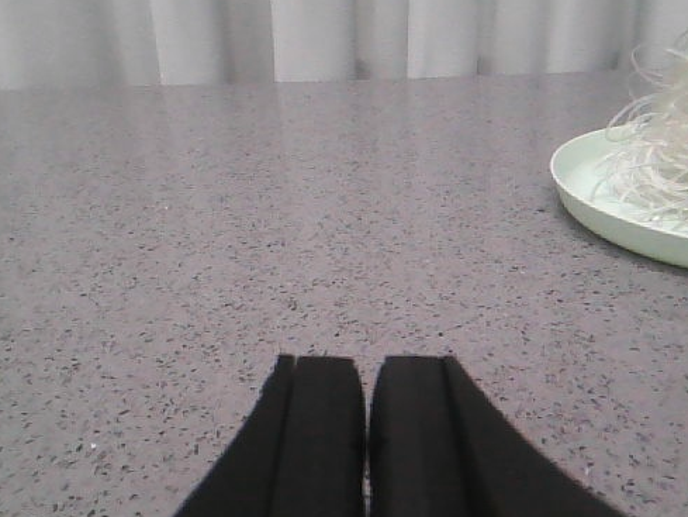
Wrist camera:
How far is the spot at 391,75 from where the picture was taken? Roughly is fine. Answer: Around 703 millimeters
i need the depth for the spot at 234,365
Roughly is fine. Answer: Around 258 millimeters
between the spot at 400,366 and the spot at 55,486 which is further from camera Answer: The spot at 55,486
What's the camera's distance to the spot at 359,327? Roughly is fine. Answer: Around 277 millimeters
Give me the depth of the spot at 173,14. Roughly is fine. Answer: Around 661 millimeters
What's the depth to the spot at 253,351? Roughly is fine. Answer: Around 266 millimeters
